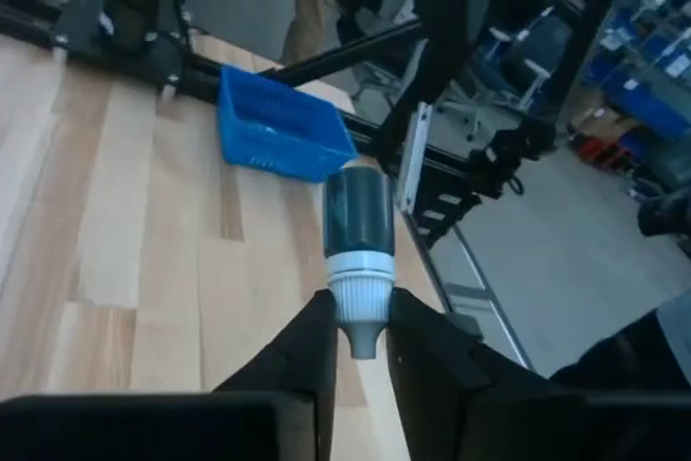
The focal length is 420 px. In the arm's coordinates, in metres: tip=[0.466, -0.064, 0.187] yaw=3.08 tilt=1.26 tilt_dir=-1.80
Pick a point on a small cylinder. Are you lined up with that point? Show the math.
Small cylinder: at (360, 237)
Spot straight below the gripper: (364, 306)
Gap right in the picture ≈ -0.010 m
Gap up in the picture ≈ 0.008 m
Picture right, in the arm's axes = (cos(yaw), sin(yaw)) = (cos(3.08), sin(3.08)) = (-0.998, 0.062)
Picture up, in the arm's axes = (-sin(yaw), cos(yaw)) = (-0.062, -0.998)
Move = gap right · picture right + gap up · picture up = -0.010 · (-0.998, 0.062) + 0.008 · (-0.062, -0.998) = (0.009, -0.009) m
New position = tip + move = (0.466, -0.064) + (0.009, -0.009) = (0.475, -0.073) m
Distance to move = √(0.009² + (-0.009)²) = 0.013 m
Lined up (within 0.02 m)? 0.013 < 0.02, so yes
